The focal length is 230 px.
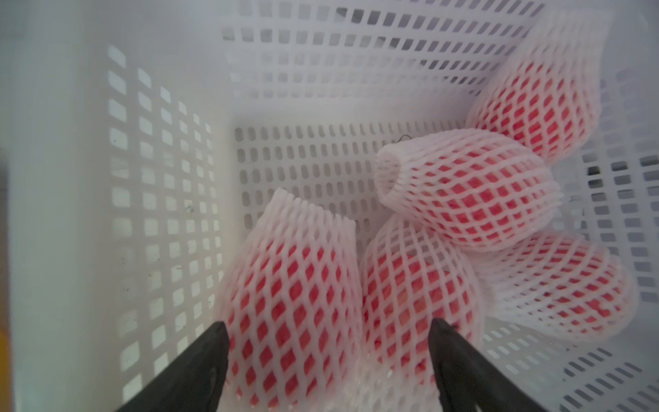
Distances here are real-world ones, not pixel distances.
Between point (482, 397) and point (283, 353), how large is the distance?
0.075m

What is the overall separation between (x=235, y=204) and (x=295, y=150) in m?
0.061

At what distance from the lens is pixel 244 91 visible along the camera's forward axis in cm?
16.9

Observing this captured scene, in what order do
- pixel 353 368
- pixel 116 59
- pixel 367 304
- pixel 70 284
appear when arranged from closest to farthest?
pixel 70 284 < pixel 116 59 < pixel 353 368 < pixel 367 304

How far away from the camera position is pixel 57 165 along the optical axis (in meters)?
0.071

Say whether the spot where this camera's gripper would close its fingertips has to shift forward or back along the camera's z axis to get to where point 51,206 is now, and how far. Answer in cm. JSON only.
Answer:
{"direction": "back", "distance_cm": 2.6}

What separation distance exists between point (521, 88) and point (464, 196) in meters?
0.089

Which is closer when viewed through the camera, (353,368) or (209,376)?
(209,376)

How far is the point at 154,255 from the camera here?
106 millimetres

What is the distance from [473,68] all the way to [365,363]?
0.729 ft

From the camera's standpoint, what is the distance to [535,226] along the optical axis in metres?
0.143

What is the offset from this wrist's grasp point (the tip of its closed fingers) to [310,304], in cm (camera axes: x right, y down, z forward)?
(-0.8, -0.6, 1.3)

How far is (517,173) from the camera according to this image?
0.453 feet

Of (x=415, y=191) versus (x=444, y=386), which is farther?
(x=415, y=191)

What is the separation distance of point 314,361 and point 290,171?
123 mm

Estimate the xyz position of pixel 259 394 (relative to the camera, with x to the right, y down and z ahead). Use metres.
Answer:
(-0.028, 0.078, 0.100)

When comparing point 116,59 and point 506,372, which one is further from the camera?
point 506,372

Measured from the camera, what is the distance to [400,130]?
0.699 ft

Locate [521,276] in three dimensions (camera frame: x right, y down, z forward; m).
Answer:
(0.130, 0.046, 0.152)

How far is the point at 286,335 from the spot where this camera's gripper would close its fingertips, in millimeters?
21

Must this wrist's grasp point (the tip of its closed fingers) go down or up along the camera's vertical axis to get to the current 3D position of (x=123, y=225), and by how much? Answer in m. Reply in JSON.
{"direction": "up", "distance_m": 0.042}

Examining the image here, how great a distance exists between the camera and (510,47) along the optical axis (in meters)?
0.180

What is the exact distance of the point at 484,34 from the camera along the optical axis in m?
0.168

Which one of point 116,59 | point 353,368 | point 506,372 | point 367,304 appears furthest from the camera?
point 506,372

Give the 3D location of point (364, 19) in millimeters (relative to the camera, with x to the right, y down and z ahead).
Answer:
(24, -103, 141)

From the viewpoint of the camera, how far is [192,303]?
0.127 meters

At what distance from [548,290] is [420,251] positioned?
0.287ft
